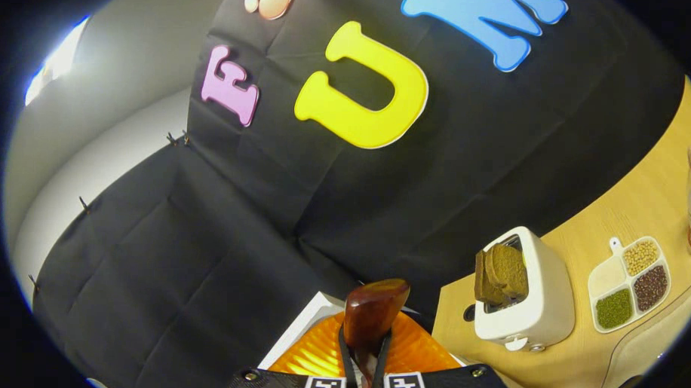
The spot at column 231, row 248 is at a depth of 87.7 centimeters.
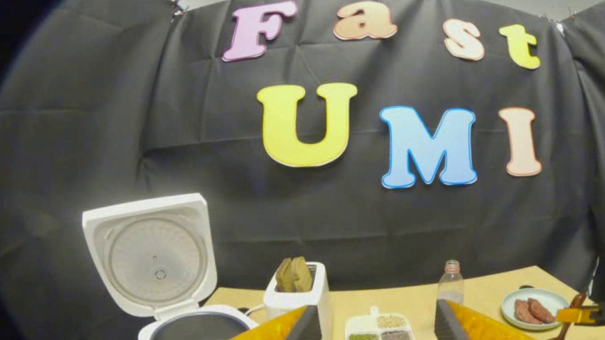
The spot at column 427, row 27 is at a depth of 84.4 centimeters.
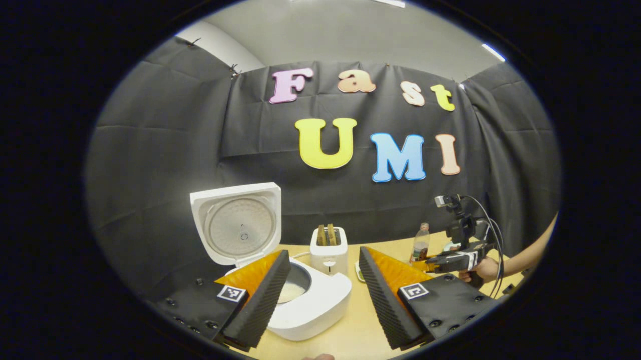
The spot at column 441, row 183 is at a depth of 79.3 centimeters.
